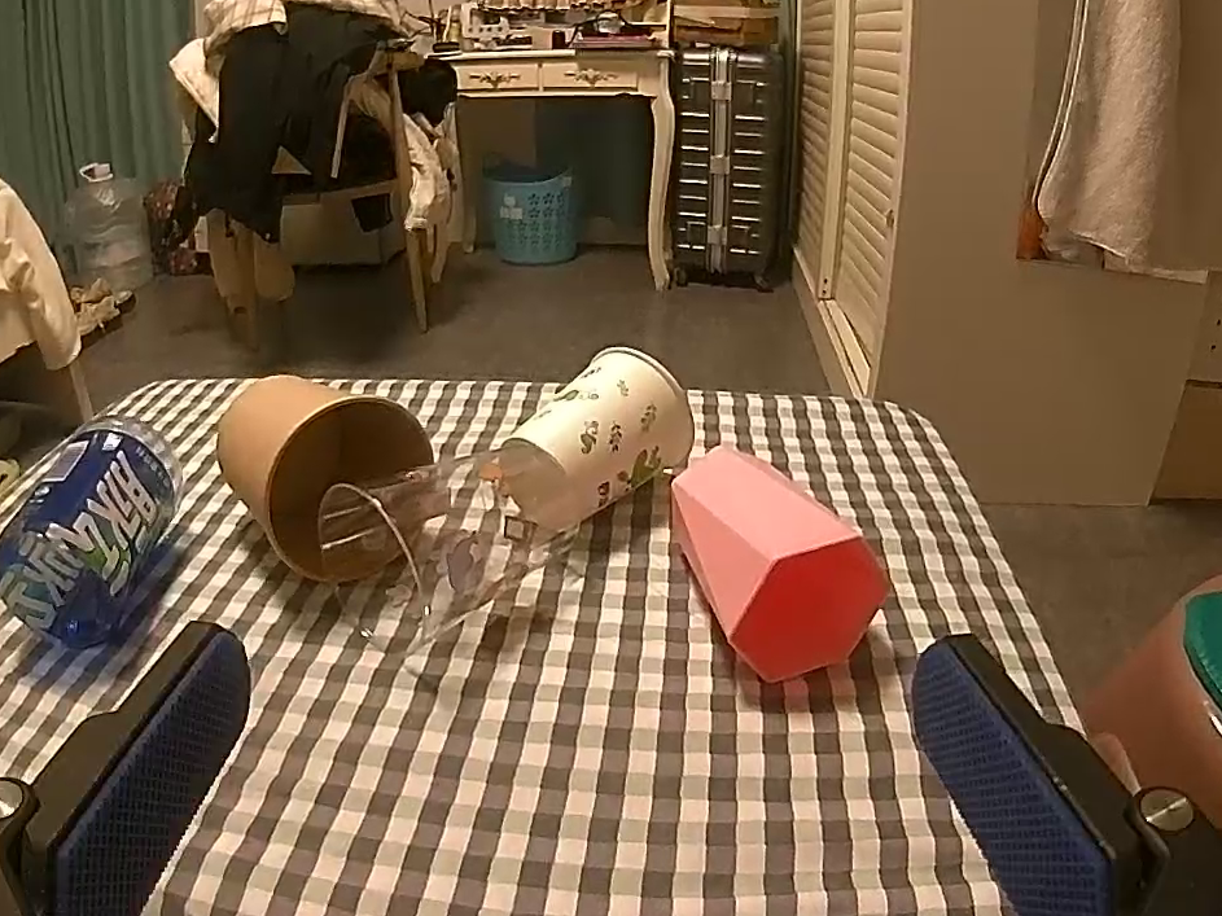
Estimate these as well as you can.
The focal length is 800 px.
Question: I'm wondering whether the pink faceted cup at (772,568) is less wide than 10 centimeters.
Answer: yep

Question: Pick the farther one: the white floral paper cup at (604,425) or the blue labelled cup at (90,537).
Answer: the white floral paper cup

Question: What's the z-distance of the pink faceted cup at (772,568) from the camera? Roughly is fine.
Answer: 27 centimeters

